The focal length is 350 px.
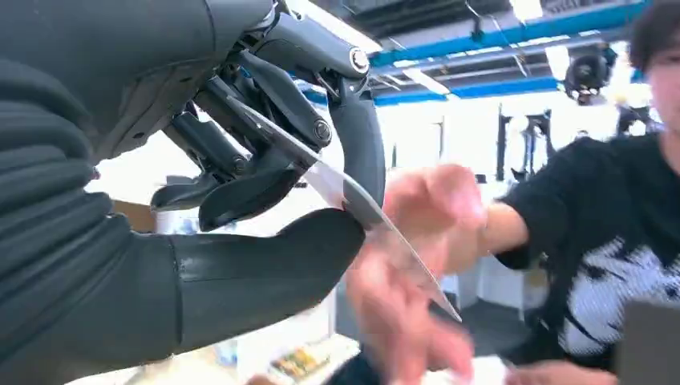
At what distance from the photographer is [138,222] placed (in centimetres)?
102.3
